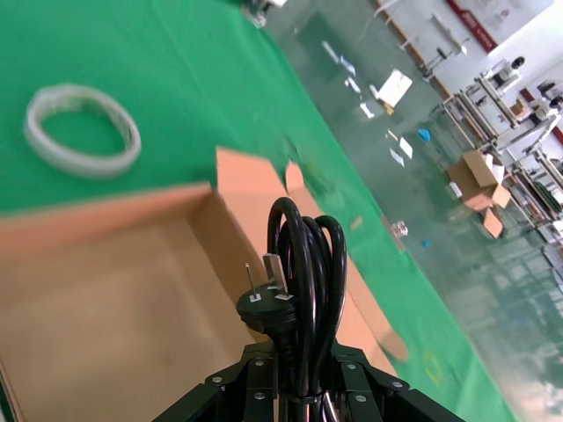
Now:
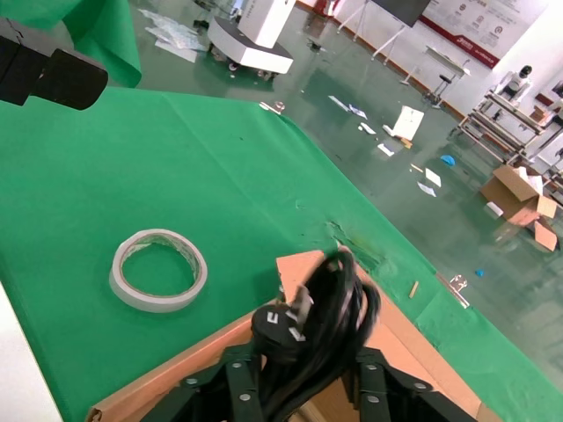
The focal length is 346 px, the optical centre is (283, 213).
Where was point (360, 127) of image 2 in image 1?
[346, 82]
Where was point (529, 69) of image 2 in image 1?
[522, 60]
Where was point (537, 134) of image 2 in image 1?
[511, 128]
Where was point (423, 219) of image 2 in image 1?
[387, 185]
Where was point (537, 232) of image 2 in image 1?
[486, 218]
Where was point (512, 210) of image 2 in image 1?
[470, 194]
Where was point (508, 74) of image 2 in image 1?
[502, 61]
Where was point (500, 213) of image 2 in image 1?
[459, 194]
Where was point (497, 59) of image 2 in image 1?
[495, 44]
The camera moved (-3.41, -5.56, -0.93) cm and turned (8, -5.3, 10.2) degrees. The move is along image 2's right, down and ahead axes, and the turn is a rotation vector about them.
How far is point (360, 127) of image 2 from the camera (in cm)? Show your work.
Same point in image 1: (346, 82)
Lens distortion: small
Without the rotation = (346, 82) rotated by (-8, 5.3, -10.2) degrees = (356, 121)
Parallax in y = 121 − 127 = -6 px, too small to triangulate
Depth ≈ 342.4 cm
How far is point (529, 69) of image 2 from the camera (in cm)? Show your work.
Same point in image 1: (522, 60)
Lens distortion: small
Without the rotation = (522, 60) rotated by (-8, 5.3, -10.2) degrees = (528, 65)
Parallax in y = 65 − 69 = -4 px, too small to triangulate
Depth ≈ 550.9 cm
